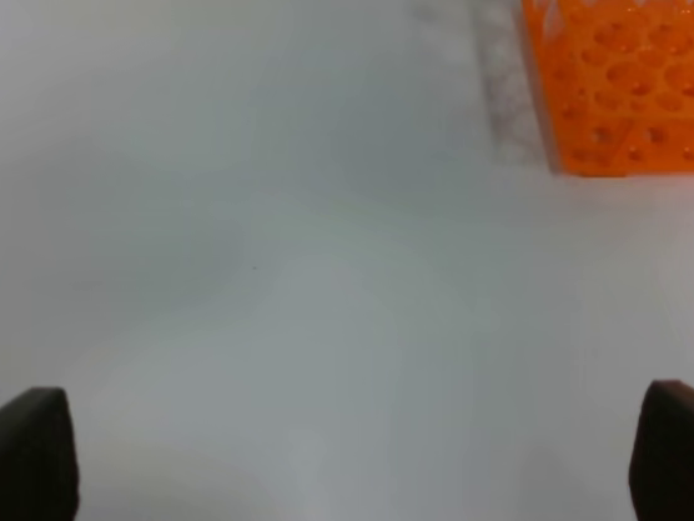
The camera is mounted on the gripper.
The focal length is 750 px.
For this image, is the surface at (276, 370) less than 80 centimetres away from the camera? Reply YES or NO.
YES.

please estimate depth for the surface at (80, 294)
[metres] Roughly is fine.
The camera is 0.36 metres from the surface at (80, 294).

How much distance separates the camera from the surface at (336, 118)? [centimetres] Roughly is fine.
It's roughly 45 centimetres from the lens.

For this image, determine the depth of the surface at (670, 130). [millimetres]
Depth: 423 millimetres.

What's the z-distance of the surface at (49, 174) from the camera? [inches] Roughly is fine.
16 inches from the camera.

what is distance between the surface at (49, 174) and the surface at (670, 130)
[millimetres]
About 338 millimetres apart.

